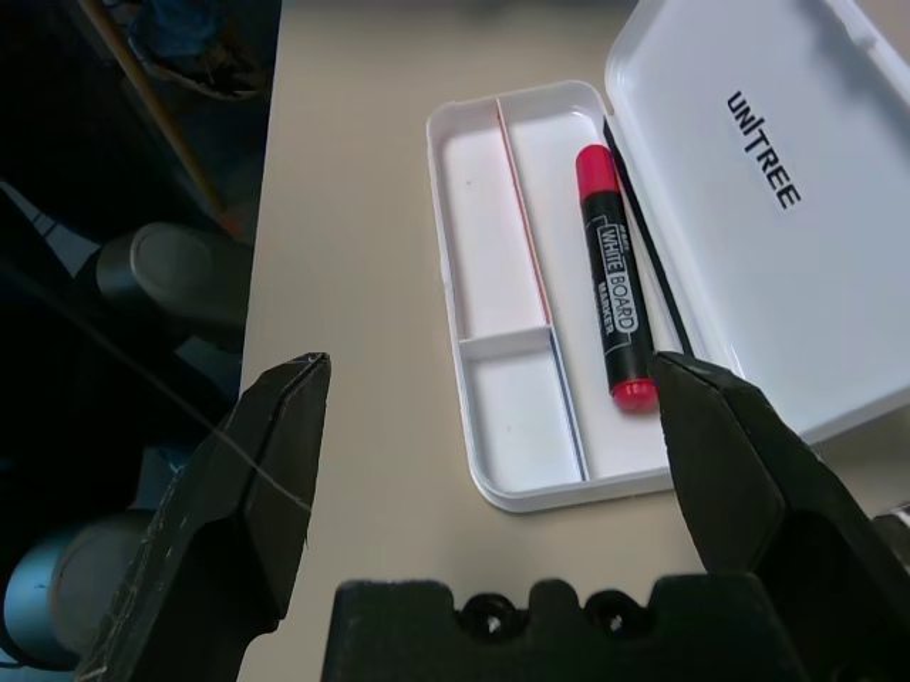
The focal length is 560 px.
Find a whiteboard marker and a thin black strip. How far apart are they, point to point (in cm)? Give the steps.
Whiteboard marker: pixel (614, 277), depth ≈ 21.4 cm
Thin black strip: pixel (647, 235), depth ≈ 23.3 cm
Offset across the image ≈ 2.8 cm
Depth offset = 23.3 − 21.4 = 1.9 cm
Distance = √(offset across the image² + depth offset²) = √(2.8² + 1.9²) = 3.4 cm
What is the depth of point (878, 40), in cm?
15.2
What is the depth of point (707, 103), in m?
0.213
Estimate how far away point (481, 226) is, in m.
0.255
